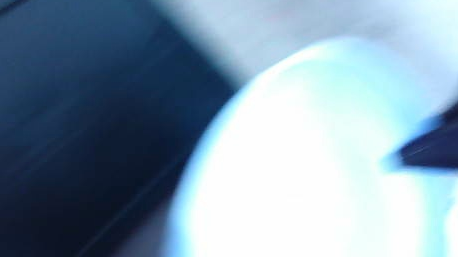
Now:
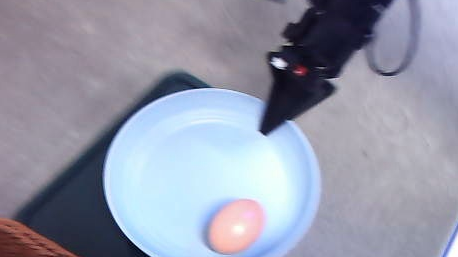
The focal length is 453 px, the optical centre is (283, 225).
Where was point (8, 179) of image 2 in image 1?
out of view
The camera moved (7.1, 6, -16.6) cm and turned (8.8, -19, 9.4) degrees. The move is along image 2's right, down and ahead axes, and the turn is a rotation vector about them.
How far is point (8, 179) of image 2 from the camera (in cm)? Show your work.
Match in image 1: out of view, so can't triangulate
Depth ≈ 48.0 cm
